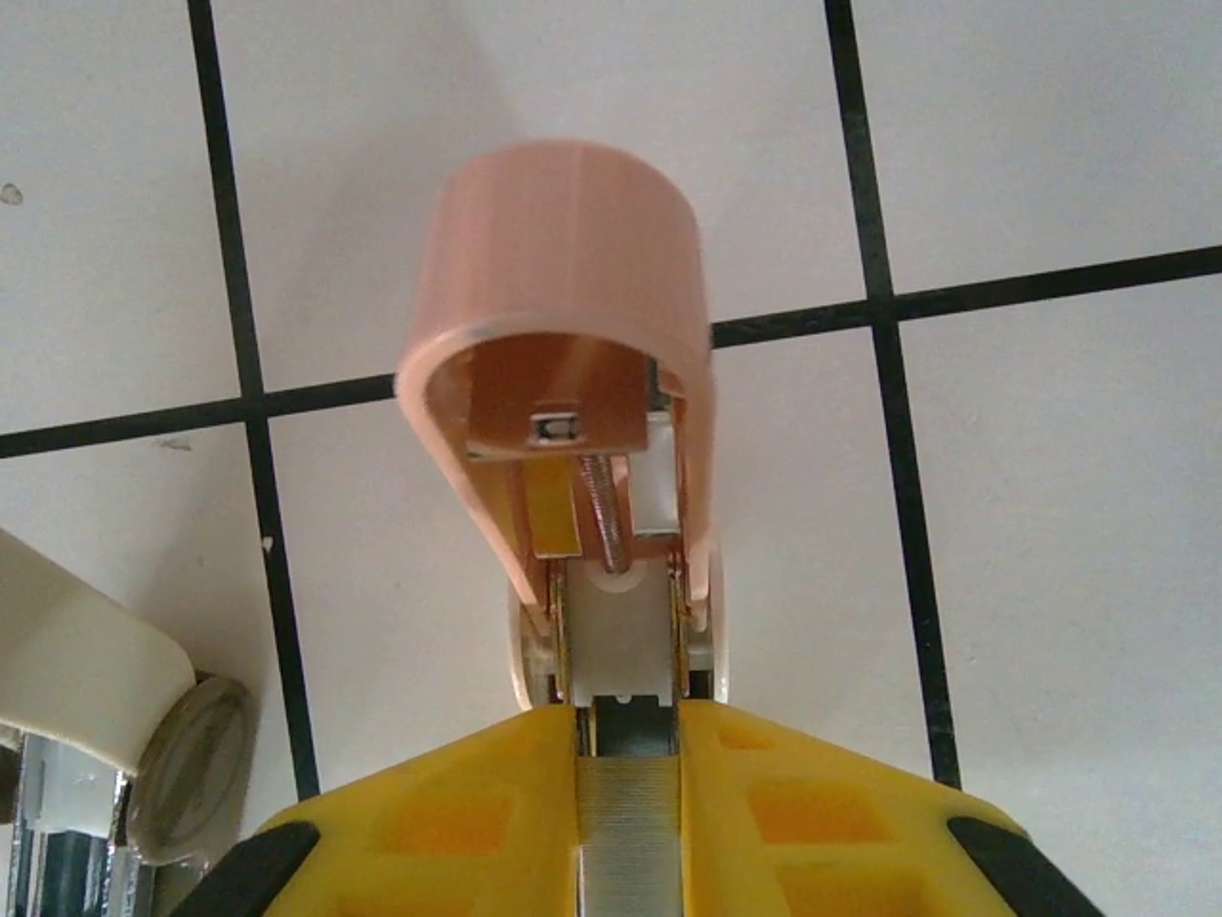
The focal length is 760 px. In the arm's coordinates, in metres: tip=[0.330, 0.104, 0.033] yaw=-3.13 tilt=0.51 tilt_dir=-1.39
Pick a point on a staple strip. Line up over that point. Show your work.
Staple strip: at (631, 841)
Spot straight below the gripper: (627, 745)
Offset right in the image ≈ 0.001 m
Offset up in the image ≈ -0.012 m
Image right, in the arm's axes = (cos(yaw), sin(yaw)) = (cos(-3.13), sin(-3.13)) = (-1.000, -0.012)
Image up, in the arm's axes = (-sin(yaw), cos(yaw)) = (0.012, -1.000)
Move = offset right × image right + offset up × image up = 0.001 × (-1.000, -0.012) + (-0.012) × (0.012, -1.000) = (-0.001, 0.012) m
New position = tip + move = (0.330, 0.104) + (-0.001, 0.012) = (0.329, 0.116) m
Distance to move = √((-0.001)² + 0.012²) = 0.012 m
Lined up before moving (within 0.02 m)? 0.012 < 0.02, so yes
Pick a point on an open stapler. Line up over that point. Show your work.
Open stapler: at (568, 306)
Spot straight below the gripper: (627, 745)
Offset right in the image ≈ 0.001 m
Offset up in the image ≈ 0.043 m
Image right, in the arm's axes = (cos(yaw), sin(yaw)) = (cos(-3.13), sin(-3.13)) = (-1.000, -0.012)
Image up, in the arm's axes = (-sin(yaw), cos(yaw)) = (0.012, -1.000)
Move = offset right × image right + offset up × image up = 0.001 × (-1.000, -0.012) + 0.043 × (0.012, -1.000) = (0.000, -0.043) m
New position = tip + move = (0.330, 0.104) + (0.000, -0.043) = (0.330, 0.061) m
Distance to move = √(0.000² + (-0.043)²) = 0.043 m
Lined up before moving (within 0.02 m)? 0.043 ≥ 0.02, so no
